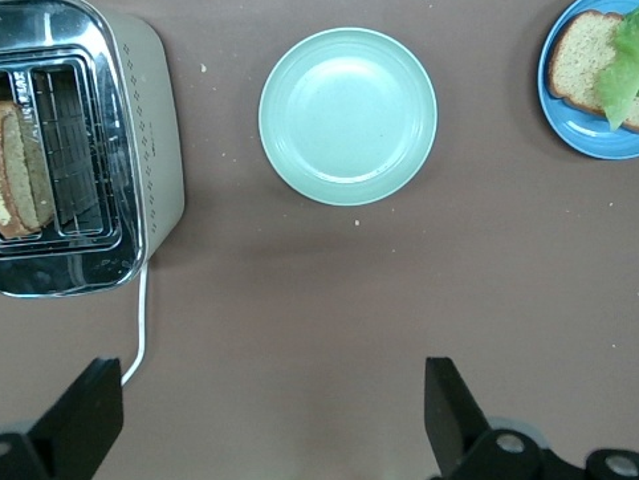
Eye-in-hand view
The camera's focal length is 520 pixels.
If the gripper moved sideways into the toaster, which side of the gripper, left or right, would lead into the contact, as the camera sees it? left
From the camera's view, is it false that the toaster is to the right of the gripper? yes
